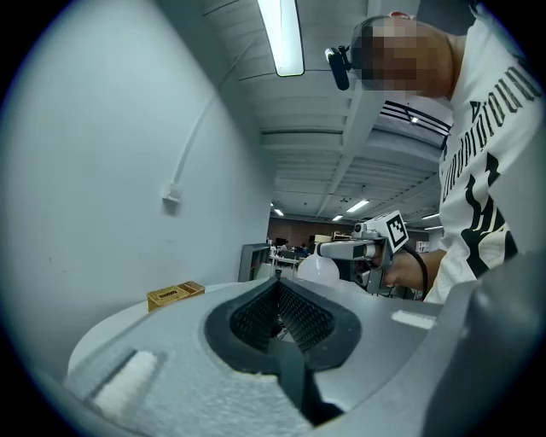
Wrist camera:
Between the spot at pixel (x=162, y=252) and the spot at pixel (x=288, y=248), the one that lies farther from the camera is the spot at pixel (x=288, y=248).
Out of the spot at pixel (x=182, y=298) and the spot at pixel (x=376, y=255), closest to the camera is the spot at pixel (x=376, y=255).
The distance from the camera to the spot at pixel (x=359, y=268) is 223 mm.
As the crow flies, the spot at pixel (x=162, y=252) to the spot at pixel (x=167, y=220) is 178 mm.
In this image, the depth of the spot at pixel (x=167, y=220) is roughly 590 mm.
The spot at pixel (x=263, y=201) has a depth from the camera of 2093 mm.
